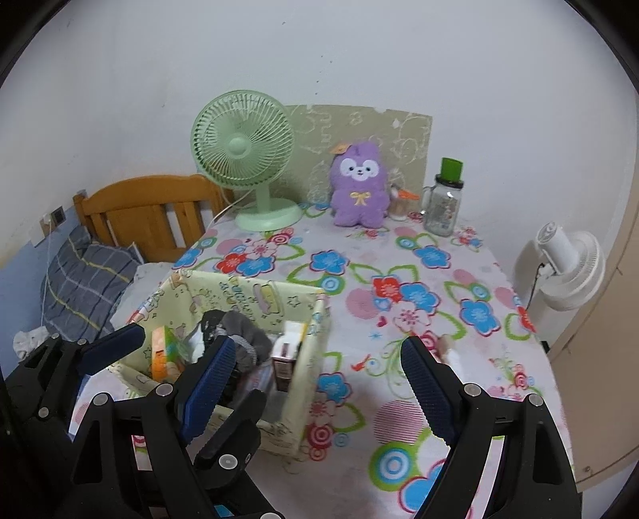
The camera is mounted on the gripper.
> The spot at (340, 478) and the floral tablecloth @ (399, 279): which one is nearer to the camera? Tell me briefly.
Should be the spot at (340, 478).
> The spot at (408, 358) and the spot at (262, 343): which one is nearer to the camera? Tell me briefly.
Should be the spot at (408, 358).
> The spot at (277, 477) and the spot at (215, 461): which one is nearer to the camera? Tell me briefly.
Should be the spot at (215, 461).
